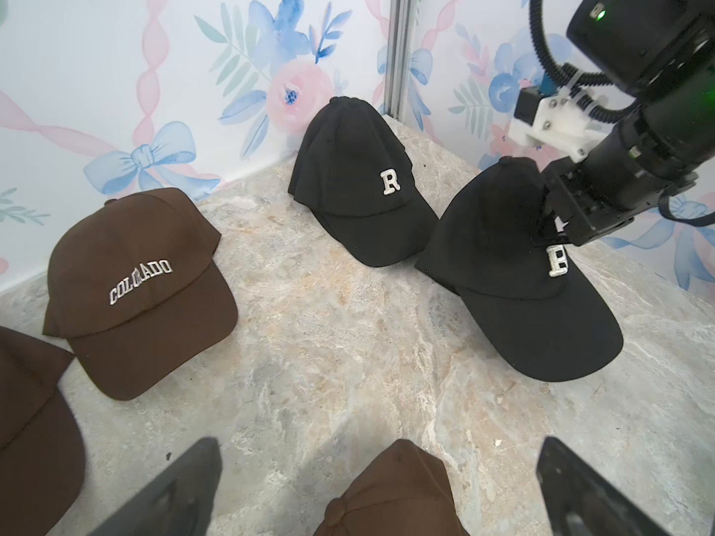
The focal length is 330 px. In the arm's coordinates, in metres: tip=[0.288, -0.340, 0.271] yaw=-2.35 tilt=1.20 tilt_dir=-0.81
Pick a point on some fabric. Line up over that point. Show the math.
Fabric: pixel (395, 510)
Where the gripper would land: (365, 522)
Error right in the image: about 0.020 m
Error up in the image: about 0.006 m
Image right, in the arm's axes = (cos(yaw), sin(yaw)) = (cos(-2.35), sin(-2.35)) = (-0.703, -0.711)
Image up, in the arm's axes = (-sin(yaw), cos(yaw)) = (0.711, -0.703)
Move = error right * image right + error up * image up = 0.020 * (-0.703, -0.711) + 0.006 * (0.711, -0.703) = (-0.010, -0.018) m
New position = tip + move = (0.288, -0.340) + (-0.010, -0.018) = (0.278, -0.358) m
Distance to move = sqrt((-0.010)^2 + (-0.018)^2) = 0.021 m
Lined up before moving (within 0.02 m)? 0.021 >= 0.02, so no
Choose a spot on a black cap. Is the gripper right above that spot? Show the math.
Black cap: pixel (494, 253)
Where the gripper would land: (365, 522)
Error right in the image: about 0.126 m
Error up in the image: about 0.206 m
Image right, in the arm's axes = (cos(yaw), sin(yaw)) = (cos(-2.35), sin(-2.35)) = (-0.703, -0.711)
Image up, in the arm's axes = (-sin(yaw), cos(yaw)) = (0.711, -0.703)
Move = error right * image right + error up * image up = 0.126 * (-0.703, -0.711) + 0.206 * (0.711, -0.703) = (0.058, -0.234) m
New position = tip + move = (0.288, -0.340) + (0.058, -0.234) = (0.346, -0.574) m
Distance to move = sqrt(0.058^2 + (-0.234)^2) = 0.241 m
Lined up (within 0.02 m)? 0.241 >= 0.02, so no
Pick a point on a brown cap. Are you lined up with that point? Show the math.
Brown cap: pixel (141, 304)
Where the gripper would land: (365, 522)
Error right in the image: about -0.245 m
Error up in the image: about 0.183 m
Image right, in the arm's axes = (cos(yaw), sin(yaw)) = (cos(-2.35), sin(-2.35)) = (-0.703, -0.711)
Image up, in the arm's axes = (-sin(yaw), cos(yaw)) = (0.711, -0.703)
Move = error right * image right + error up * image up = -0.245 * (-0.703, -0.711) + 0.183 * (0.711, -0.703) = (0.302, 0.046) m
New position = tip + move = (0.288, -0.340) + (0.302, 0.046) = (0.590, -0.294) m
Distance to move = sqrt(0.302^2 + 0.046^2) = 0.305 m
Lined up (within 0.02 m)? 0.305 >= 0.02, so no
